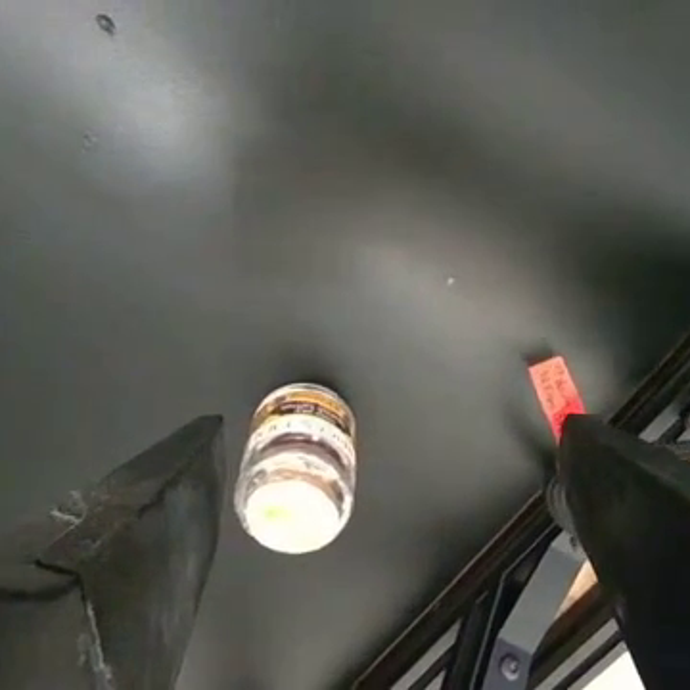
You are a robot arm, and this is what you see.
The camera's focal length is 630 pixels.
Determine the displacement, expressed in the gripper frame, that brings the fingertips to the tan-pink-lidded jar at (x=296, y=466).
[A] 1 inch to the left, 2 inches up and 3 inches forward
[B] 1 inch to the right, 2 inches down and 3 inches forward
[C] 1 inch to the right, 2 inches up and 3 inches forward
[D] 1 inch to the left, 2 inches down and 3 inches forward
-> D
